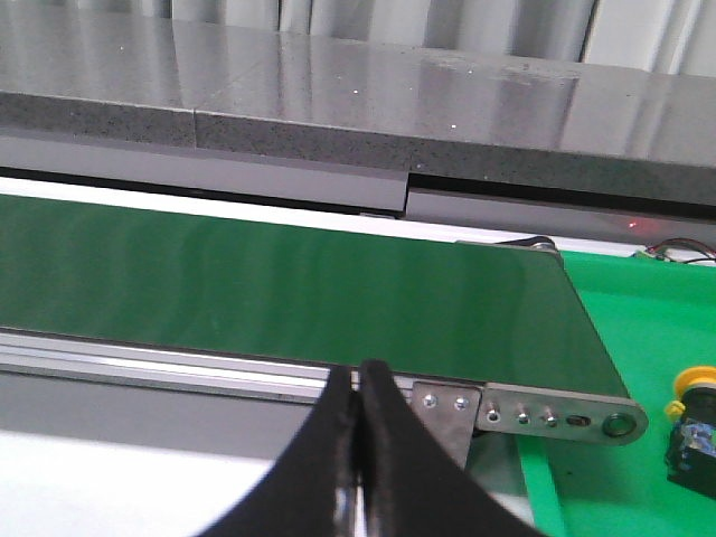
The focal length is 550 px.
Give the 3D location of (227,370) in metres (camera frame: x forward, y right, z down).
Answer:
(0.283, -0.065, 0.059)

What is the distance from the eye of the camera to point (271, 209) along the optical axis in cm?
58.7

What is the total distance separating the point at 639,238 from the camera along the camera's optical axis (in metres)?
0.590

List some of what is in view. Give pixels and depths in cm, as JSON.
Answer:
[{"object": "button", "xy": [694, 433], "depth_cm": 30.9}, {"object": "green tray", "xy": [628, 336], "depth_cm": 43.7}, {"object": "green conveyor belt", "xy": [279, 291], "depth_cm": 32.9}]

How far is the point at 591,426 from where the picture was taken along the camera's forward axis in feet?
0.900

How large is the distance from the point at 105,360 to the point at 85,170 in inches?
15.06

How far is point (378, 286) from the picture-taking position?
1.126ft

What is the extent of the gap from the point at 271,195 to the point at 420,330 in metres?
0.335

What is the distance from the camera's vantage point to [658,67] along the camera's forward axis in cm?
106.5

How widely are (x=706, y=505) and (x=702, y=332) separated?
0.617 feet

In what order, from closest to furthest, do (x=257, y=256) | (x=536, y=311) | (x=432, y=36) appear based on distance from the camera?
(x=536, y=311) → (x=257, y=256) → (x=432, y=36)

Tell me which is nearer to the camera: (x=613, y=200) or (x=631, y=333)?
(x=631, y=333)

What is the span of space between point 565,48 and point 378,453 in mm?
1165

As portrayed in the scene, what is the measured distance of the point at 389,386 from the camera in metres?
0.101

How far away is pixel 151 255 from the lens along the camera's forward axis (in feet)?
1.155

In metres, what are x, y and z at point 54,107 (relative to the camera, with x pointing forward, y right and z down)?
(0.552, -0.298, -0.147)

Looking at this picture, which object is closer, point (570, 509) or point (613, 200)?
point (570, 509)

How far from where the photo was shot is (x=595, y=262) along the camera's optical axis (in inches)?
18.91
